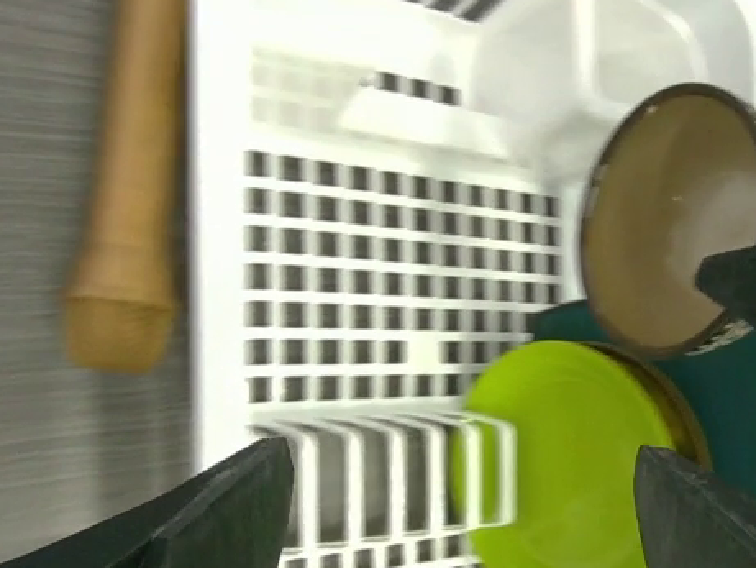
**Question:** If the image were rotated by four quarter turns, would the green plate located at (x=566, y=558) sit on the right or left?
(A) right
(B) left
**Answer:** (A)

**Question:** Does the right side of the frame lie nearer to the green plate located at (x=566, y=558) than the left side does?
(A) no
(B) yes
**Answer:** (B)

